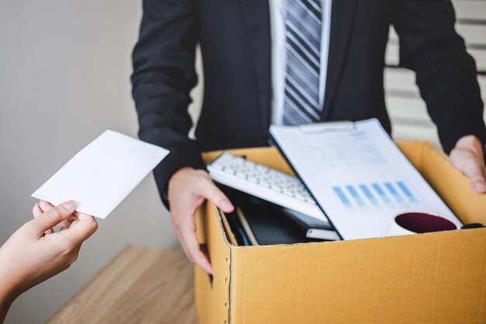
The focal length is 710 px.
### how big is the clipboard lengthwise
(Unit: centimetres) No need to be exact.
About 33 centimeters

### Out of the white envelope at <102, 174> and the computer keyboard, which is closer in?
The white envelope

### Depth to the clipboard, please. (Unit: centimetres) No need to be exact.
About 110 centimeters

